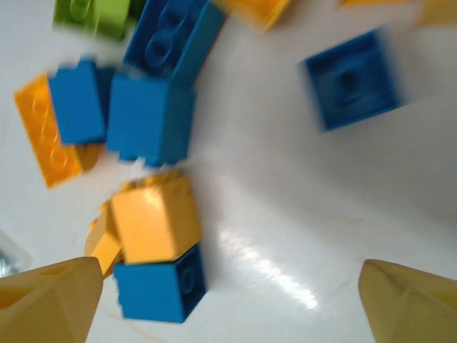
If the blue brick at (x=161, y=292) shifted slightly left in the frame, would the horizontal distance between the blue brick at (x=161, y=292) and the yellow-orange lego at (x=61, y=163) shrink? Answer in JSON. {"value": "yes"}
Suppose a toss meant for the yellow-orange lego at (x=61, y=163) hit the blue brick at (x=161, y=292) instead. Did it go wide to the left or right of the target, as seen by the camera? Answer in JSON. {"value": "right"}
